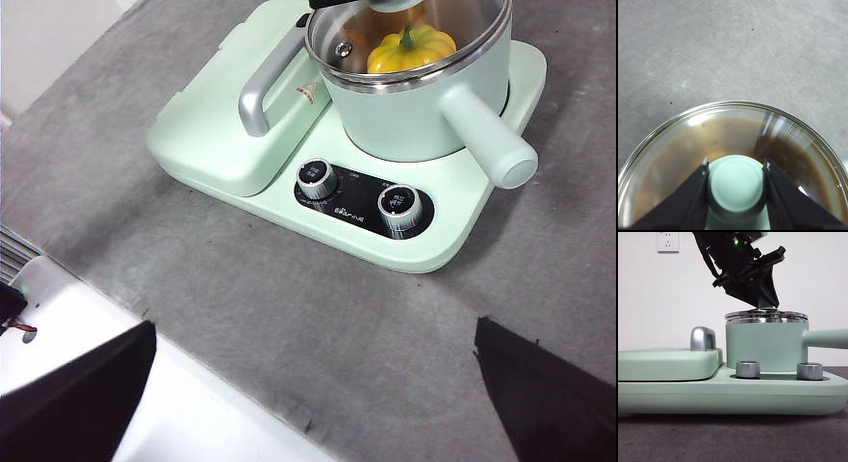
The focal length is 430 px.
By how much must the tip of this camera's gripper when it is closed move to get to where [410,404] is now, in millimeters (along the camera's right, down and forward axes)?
(71, 104, 208)

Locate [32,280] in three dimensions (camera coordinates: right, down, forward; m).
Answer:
(-0.354, 0.064, 0.545)

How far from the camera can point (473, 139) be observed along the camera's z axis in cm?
29.6

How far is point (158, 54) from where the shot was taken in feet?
2.425

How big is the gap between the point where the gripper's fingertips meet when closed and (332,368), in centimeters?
25.8

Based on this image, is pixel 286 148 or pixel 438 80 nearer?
pixel 438 80

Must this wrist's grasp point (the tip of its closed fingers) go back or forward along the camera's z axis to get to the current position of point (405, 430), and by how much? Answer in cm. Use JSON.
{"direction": "forward", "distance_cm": 20.0}

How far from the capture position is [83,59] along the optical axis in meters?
0.821

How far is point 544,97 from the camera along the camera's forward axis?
1.438ft

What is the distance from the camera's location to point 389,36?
0.401 meters

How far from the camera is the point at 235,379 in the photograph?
1.272ft

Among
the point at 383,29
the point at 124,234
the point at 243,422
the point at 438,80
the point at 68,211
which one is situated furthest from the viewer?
the point at 68,211

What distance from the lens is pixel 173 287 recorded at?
0.466 meters

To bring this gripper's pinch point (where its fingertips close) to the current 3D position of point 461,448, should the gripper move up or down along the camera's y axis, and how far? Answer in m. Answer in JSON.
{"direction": "down", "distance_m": 0.124}

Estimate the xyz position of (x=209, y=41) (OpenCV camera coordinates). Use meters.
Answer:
(-0.173, -0.307, 0.709)

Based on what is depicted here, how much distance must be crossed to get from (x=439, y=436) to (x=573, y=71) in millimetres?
377

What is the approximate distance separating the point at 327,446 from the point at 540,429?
0.275 meters

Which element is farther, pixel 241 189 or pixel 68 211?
pixel 68 211

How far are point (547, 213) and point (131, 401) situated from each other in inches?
14.43

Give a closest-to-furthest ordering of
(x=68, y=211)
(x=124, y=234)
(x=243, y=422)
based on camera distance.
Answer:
(x=243, y=422) → (x=124, y=234) → (x=68, y=211)

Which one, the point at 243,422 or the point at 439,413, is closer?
the point at 439,413

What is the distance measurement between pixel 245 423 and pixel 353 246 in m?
0.173

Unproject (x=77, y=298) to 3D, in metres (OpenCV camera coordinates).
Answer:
(-0.275, 0.079, 0.504)

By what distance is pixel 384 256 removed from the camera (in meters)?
0.344

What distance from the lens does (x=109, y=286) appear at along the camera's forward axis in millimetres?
497

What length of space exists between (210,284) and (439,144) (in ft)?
0.867

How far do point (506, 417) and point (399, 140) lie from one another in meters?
0.284
